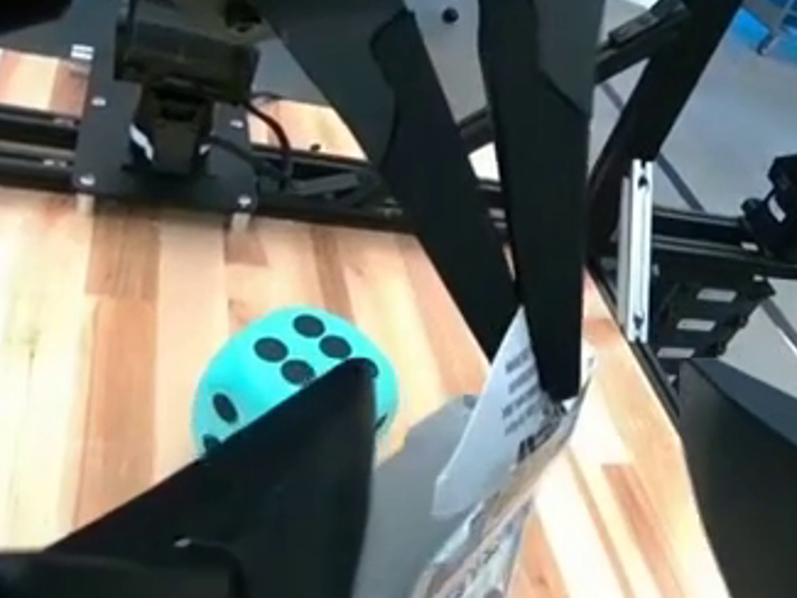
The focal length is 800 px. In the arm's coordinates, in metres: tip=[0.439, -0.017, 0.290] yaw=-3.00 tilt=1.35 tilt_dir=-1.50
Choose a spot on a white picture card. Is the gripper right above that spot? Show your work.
White picture card: pixel (501, 454)
Where the gripper would land: (541, 395)
Gap right in the image ≈ -0.006 m
Gap up in the image ≈ -0.011 m
Image right, in the arm's axes = (cos(yaw), sin(yaw)) = (cos(-3.00), sin(-3.00)) = (-0.990, -0.141)
Image up, in the arm's axes = (-sin(yaw), cos(yaw)) = (0.141, -0.990)
Move = gap right × image right + gap up × image up = -0.006 × (-0.990, -0.141) + (-0.011) × (0.141, -0.990) = (0.004, 0.012) m
New position = tip + move = (0.439, -0.017) + (0.004, 0.012) = (0.443, -0.005) m
Length of the move = √(0.004² + 0.012²) = 0.013 m
Lined up (within 0.02 m)? 0.013 < 0.02, so yes
